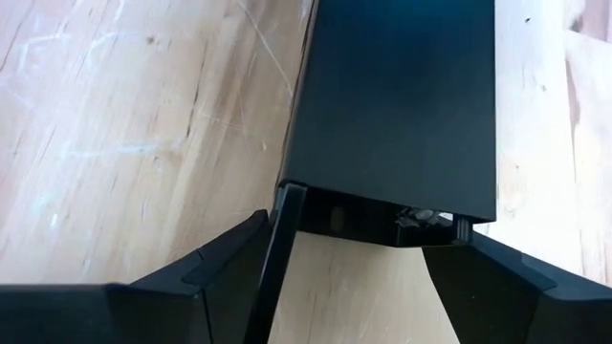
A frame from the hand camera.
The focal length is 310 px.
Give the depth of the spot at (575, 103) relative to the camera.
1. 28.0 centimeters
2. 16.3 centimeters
2
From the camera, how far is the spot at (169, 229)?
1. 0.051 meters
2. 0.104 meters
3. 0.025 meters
2
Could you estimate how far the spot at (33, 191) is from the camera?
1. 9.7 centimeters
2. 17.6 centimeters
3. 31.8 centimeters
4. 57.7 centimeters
1
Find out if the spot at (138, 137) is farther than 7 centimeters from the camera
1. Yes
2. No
1
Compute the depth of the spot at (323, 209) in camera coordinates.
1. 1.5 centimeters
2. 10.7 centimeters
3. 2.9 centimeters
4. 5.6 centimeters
2
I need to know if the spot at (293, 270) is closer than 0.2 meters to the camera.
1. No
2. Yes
2
